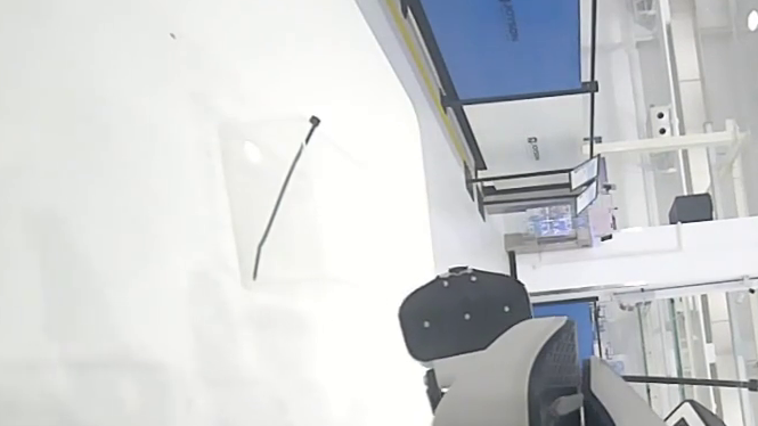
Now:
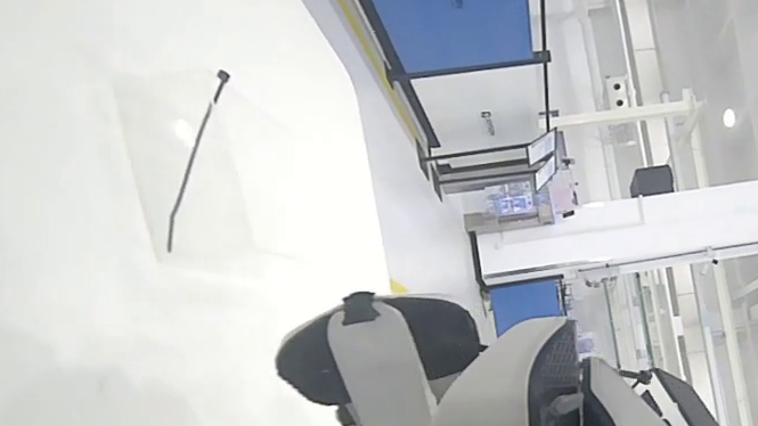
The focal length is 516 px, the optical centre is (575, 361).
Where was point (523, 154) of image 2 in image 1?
[566, 178]
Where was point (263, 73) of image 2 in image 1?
[339, 108]
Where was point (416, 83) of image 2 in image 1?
[468, 109]
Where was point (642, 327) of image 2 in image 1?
[674, 352]
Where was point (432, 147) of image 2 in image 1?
[479, 169]
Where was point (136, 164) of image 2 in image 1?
[232, 199]
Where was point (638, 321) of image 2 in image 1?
[670, 346]
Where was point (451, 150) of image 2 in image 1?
[497, 173]
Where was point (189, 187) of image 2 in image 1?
[274, 219]
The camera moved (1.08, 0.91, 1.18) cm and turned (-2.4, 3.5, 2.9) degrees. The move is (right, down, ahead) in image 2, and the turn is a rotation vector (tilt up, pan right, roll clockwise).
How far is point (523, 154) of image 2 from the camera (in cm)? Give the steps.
Same point in image 1: (566, 178)
Lens distortion: small
With the camera's turn undone = (566, 178) rotated by (2.4, -3.5, -2.9) degrees = (524, 154)
Shift in x = 524 - 523 = 1 px, too small to triangulate
Depth by eye ≈ 361.6 cm
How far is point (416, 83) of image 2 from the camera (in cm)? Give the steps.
Same point in image 1: (468, 109)
Lens distortion: small
With the camera's turn undone = (468, 109) rotated by (2.4, -3.5, -2.9) degrees = (418, 84)
Shift in x = 418 - 416 = 2 px, too small to triangulate
Depth by eye ≈ 301.6 cm
